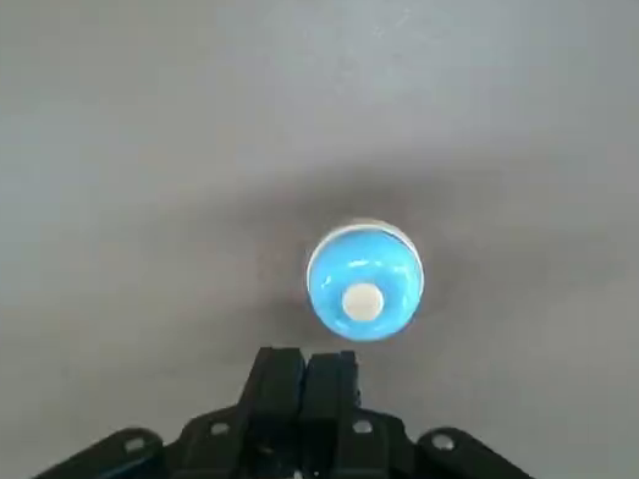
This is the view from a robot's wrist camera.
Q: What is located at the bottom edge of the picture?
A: A black robotic gripper
Q: Looking at this photo, what's the depth of pixel 457,207? Tell me briefly.
A: Around 24.9 cm.
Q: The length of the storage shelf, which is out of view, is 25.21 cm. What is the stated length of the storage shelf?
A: 25.21 cm
Q: Depth check: which is nearer the camera, pixel 58,378 or the blue bell seen at 363,282? Answer in a sentence.
A: I'd say the blue bell seen at 363,282.
Q: Depth check: is pixel 462,396 in front of pixel 541,146 from the camera's point of view?
A: No
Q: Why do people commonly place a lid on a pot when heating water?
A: A lid retains heat, which helps the water boil more quickly.
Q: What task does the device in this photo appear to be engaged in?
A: It appears to be positioning itself to interact with an item on the surface.
Q: Of pixel 105,212 and pixel 329,1, which is a longer way from the camera? Tell me briefly.
A: Pixel 105,212.
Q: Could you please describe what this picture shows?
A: The picture shows a glossy, rounded blue object with a pale round top and a whitish rim on a plain grey surface, with black gripper fingers nearby.
